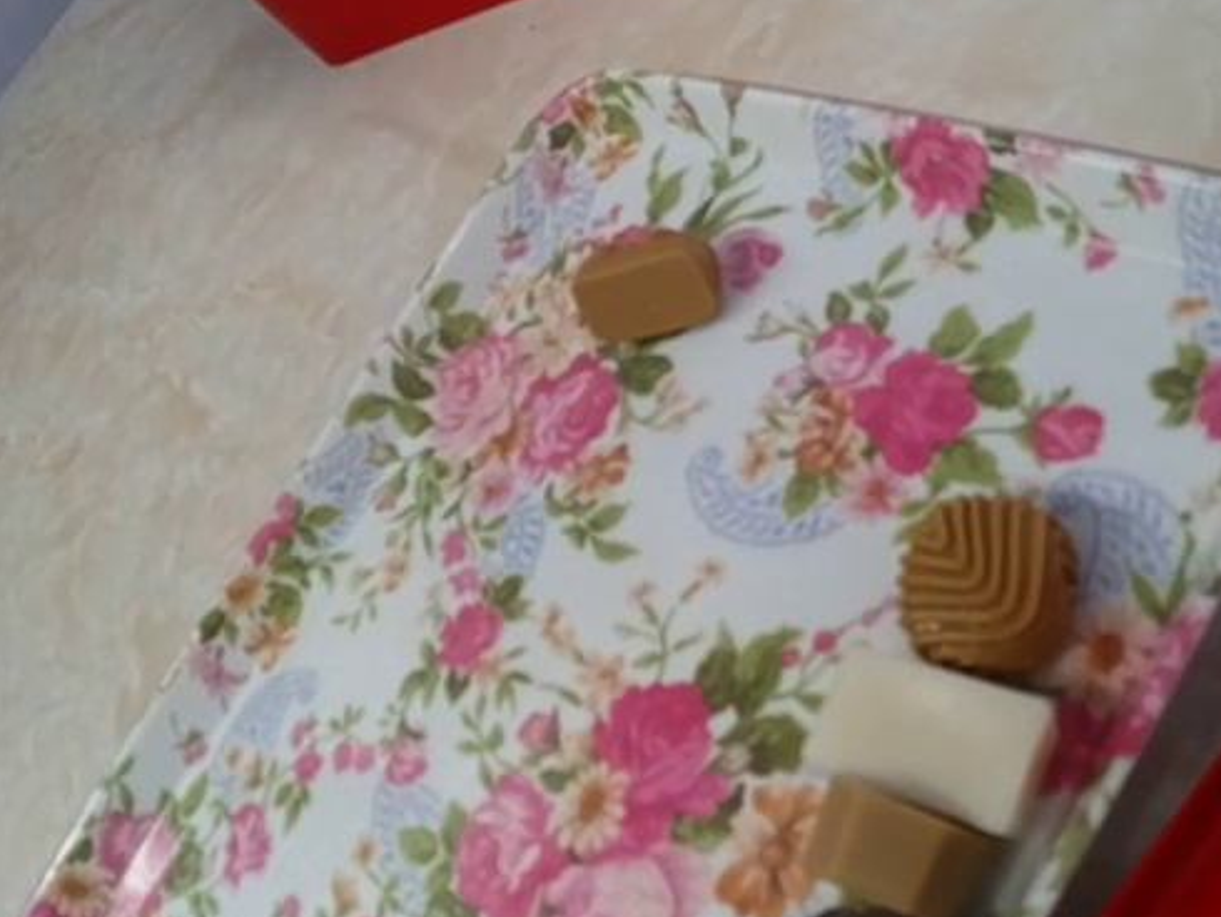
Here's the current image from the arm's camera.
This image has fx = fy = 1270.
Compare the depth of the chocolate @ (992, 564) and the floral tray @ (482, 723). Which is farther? The floral tray.
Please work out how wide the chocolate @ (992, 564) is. 2.8 cm.
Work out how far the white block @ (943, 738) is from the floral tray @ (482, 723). 10.7 cm.
